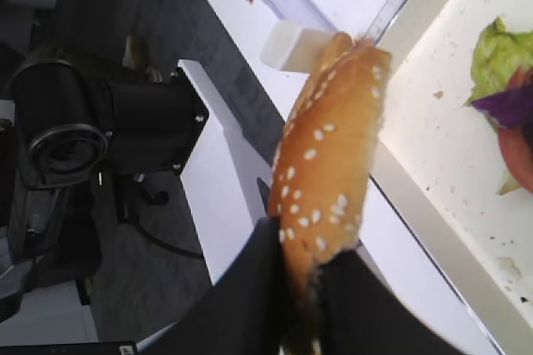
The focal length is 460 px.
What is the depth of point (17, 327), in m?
2.52
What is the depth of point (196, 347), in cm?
6.5
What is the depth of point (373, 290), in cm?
8.3
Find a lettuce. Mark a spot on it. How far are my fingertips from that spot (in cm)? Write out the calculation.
Where the fingertips would meet: at (299, 254), depth ≈ 11.9 cm
Lettuce: at (500, 57), depth ≈ 23.2 cm
Forward = object depth - fingertip depth = 23.2 - 11.9 = 11.3 cm
Right of the fingertips ≈ 10.0 cm
Down from the fingertips ≈ -6.8 cm
Distance = √(forward² + right² + down²) = √(11.3² + 10.0² + (-6.8)²) = 16.6 cm
